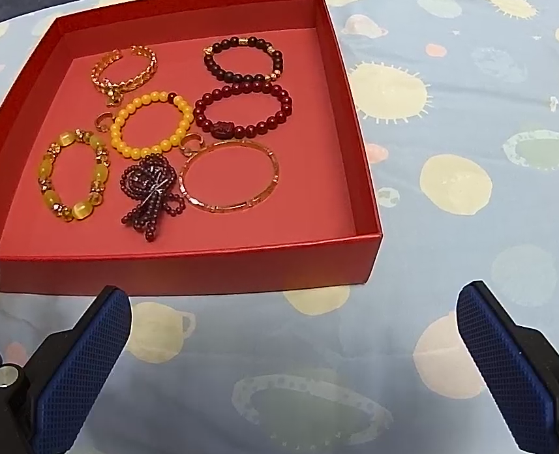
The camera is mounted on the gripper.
I'd like the distance from the camera to the spot at pixel (316,394). Use a full sentence. -> The z-distance from the camera to the spot at pixel (316,394) is 178 millimeters.
Along the viewing direction, how far away is the spot at pixel (361,155)? Use a full sentence. -> The camera's distance to the spot at pixel (361,155) comes out to 185 millimeters.
From where this photo was taken, how far away is the spot at pixel (449,379)? Use a full sentence. -> The depth of the spot at pixel (449,379) is 174 millimeters.
How much farther off is the spot at pixel (445,148) than the spot at pixel (534,241)? Use a full sentence. -> The distance from the camera to the spot at pixel (445,148) exceeds that to the spot at pixel (534,241) by 40 millimeters.
Tell me whether the spot at pixel (268,255) is closer to the camera than the spot at pixel (298,305). Answer yes or no. -> yes
Distance between the spot at pixel (361,155) and the spot at pixel (534,241) please
Use a full sentence. -> The spot at pixel (361,155) and the spot at pixel (534,241) sit about 122 millimeters from each other.
